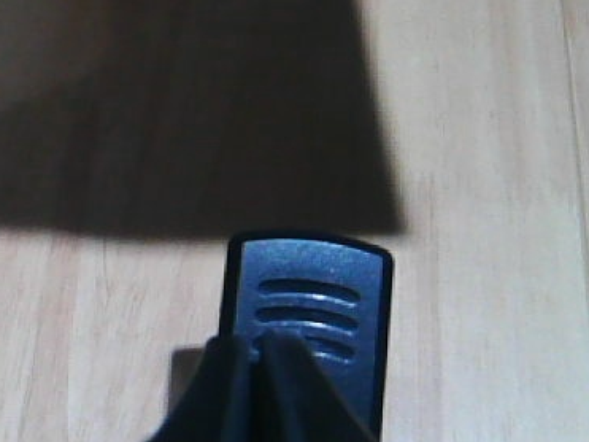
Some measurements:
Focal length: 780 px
### Estimate the camera's range to the surface at (573,369). (Unit: mm)
The camera is 236mm from the surface at (573,369).

### Estimate the real-world distance between the surface at (116,38) and the surface at (248,29). (Unit: mm)
Straight line: 46mm.

### So how far is the surface at (286,3) from the surface at (496,337)? (Unit: mm)
They're about 136mm apart.

### Tell me the distance between the camera and the surface at (469,70). (Unit: mm)
That's 281mm.

### How far into the scene is the surface at (496,337), counting from the camera? (Unit: mm)
The surface at (496,337) sits about 237mm away.

### Give me the depth of the surface at (286,3). (Unit: mm)
Somewhere near 284mm.

